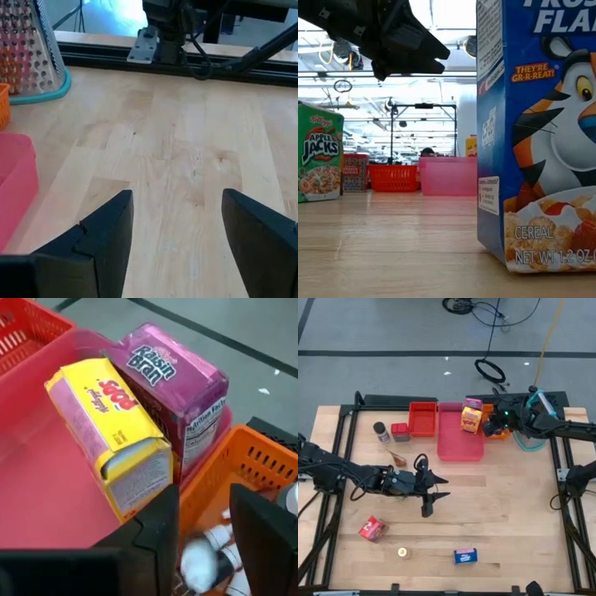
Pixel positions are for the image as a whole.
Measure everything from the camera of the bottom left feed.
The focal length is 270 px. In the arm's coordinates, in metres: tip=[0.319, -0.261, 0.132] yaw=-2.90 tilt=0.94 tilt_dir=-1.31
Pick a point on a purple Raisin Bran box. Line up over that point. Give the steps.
Purple Raisin Bran box: at (175, 377)
Where the gripper would land: (197, 548)
Gap right in the image ≈ -0.012 m
Gap up in the image ≈ 0.070 m
Image right, in the arm's axes = (cos(yaw), sin(yaw)) = (cos(-2.90), sin(-2.90)) = (-0.971, -0.239)
Image up, in the arm's axes = (-sin(yaw), cos(yaw)) = (0.239, -0.971)
Move = gap right × image right + gap up × image up = -0.012 × (-0.971, -0.239) + 0.070 × (0.239, -0.971) = (0.028, -0.065) m
Goal = tip + move = (0.319, -0.261) + (0.028, -0.065) = (0.347, -0.326) m
Length of the move = √(0.028² + (-0.065)²) = 0.071 m
Lined up already (within 0.02 m)? 0.071 ≥ 0.02, so no
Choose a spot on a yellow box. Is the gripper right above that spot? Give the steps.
Yellow box: at (114, 449)
Where the gripper would land: (197, 548)
Gap right in the image ≈ -0.038 m
Gap up in the image ≈ 0.021 m
Image right, in the arm's axes = (cos(yaw), sin(yaw)) = (cos(-2.90), sin(-2.90)) = (-0.971, -0.239)
Image up, in the arm's axes = (-sin(yaw), cos(yaw)) = (0.239, -0.971)
Move = gap right × image right + gap up × image up = -0.038 × (-0.971, -0.239) + 0.021 × (0.239, -0.971) = (0.042, -0.011) m
Goal = tip + move = (0.319, -0.261) + (0.042, -0.011) = (0.361, -0.272) m
Length of the move = √(0.042² + (-0.011)²) = 0.043 m
Lined up (within 0.02 m)? 0.043 ≥ 0.02, so no
